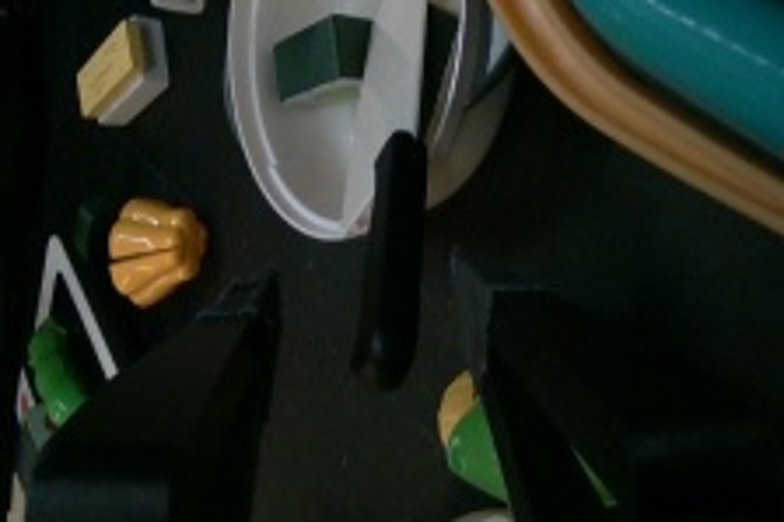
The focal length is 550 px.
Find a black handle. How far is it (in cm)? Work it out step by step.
Position in the image: (393, 264)
Endpoints: (364, 256), (420, 262)
Size in pixels = sqrt((420 - 364)^2 + (262 - 256)^2) = 56 px
Physical size ≈ 1.4 cm
Distance from the camera = focal length * physical size / size in pixels = 550 * 1.4 / 56 = 13.8 cm
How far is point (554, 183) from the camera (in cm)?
19.5
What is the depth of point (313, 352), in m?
0.288
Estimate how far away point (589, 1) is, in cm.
7.5
